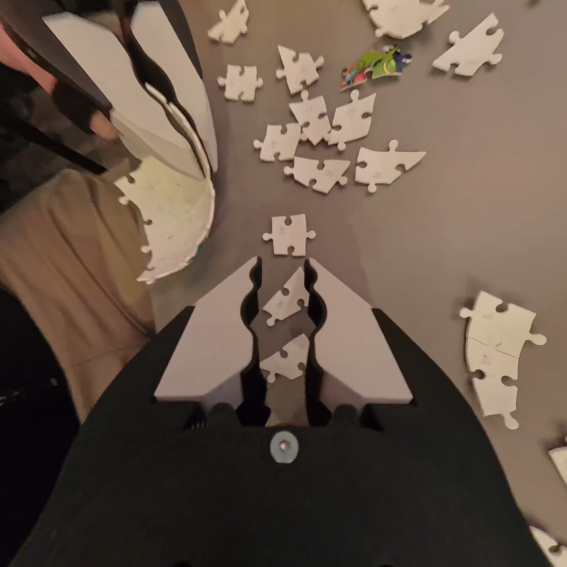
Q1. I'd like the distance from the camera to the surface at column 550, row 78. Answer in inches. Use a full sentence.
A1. The camera is separated from the surface at column 550, row 78 by 5.5 in.

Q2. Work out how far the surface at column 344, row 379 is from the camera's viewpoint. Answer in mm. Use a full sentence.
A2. The camera sees the surface at column 344, row 379 at a depth of 68 mm.

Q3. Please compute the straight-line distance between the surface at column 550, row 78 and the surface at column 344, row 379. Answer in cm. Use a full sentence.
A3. The direct distance between the surface at column 550, row 78 and the surface at column 344, row 379 works out to 21.5 cm.

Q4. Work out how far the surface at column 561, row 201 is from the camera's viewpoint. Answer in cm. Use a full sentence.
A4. In this image, the depth of the surface at column 561, row 201 is roughly 13.4 cm.

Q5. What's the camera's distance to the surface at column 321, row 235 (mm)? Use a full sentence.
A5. The distance between the lens and the surface at column 321, row 235 is 169 mm.

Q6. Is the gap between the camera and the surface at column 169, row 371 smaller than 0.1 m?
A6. Yes

